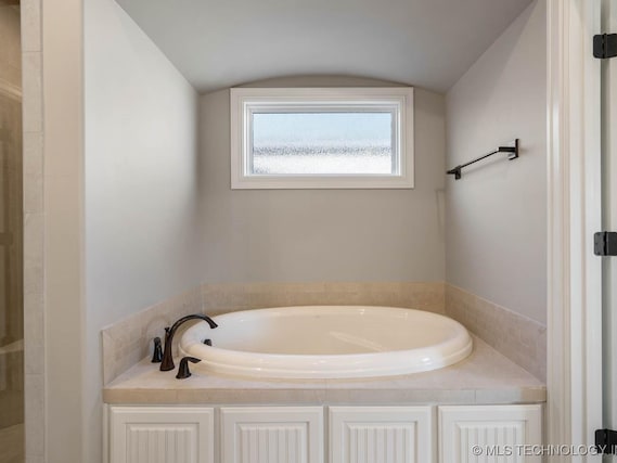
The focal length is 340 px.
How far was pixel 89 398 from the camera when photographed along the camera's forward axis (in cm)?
123

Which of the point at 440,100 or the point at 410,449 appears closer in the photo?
the point at 410,449

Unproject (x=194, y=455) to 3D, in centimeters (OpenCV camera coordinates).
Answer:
(-40, 80, 125)

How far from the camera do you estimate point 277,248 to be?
7.80ft

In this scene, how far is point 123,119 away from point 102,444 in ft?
4.10

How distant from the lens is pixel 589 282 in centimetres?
112

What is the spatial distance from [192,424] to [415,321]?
1.32 metres

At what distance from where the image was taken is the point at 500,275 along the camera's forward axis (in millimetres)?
1581

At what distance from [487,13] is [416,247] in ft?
4.52

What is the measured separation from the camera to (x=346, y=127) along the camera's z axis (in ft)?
8.03

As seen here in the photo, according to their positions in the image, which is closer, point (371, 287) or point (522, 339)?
point (522, 339)

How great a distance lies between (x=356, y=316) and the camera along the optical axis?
7.14 feet

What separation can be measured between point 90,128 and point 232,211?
1.19m

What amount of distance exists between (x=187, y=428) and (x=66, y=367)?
463 millimetres

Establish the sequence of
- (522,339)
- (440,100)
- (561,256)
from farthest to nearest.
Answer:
(440,100), (522,339), (561,256)

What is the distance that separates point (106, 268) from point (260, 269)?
115 cm

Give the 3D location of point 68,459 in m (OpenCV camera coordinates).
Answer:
(-0.82, 0.78, 1.22)

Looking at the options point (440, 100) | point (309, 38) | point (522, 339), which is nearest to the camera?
point (522, 339)

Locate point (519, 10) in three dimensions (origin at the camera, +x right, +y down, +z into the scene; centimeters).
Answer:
(90, -94, 143)

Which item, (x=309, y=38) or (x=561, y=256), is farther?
(x=309, y=38)

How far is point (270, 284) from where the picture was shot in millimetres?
2376

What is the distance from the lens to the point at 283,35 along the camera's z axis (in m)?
1.80

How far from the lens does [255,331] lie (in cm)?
211
